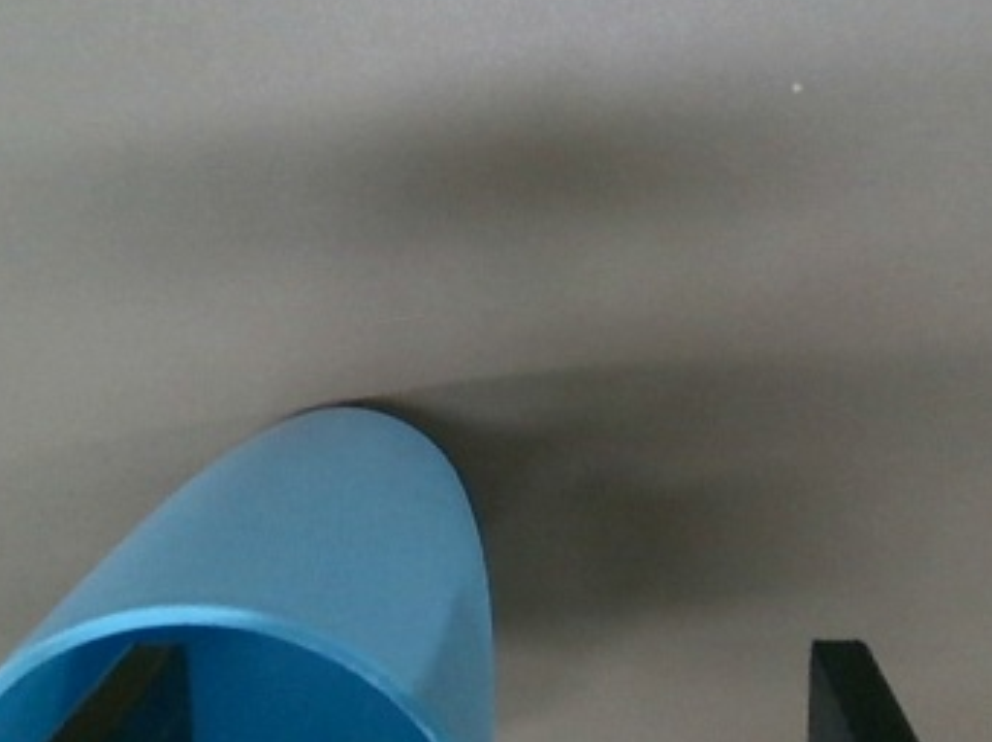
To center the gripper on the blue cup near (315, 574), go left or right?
left
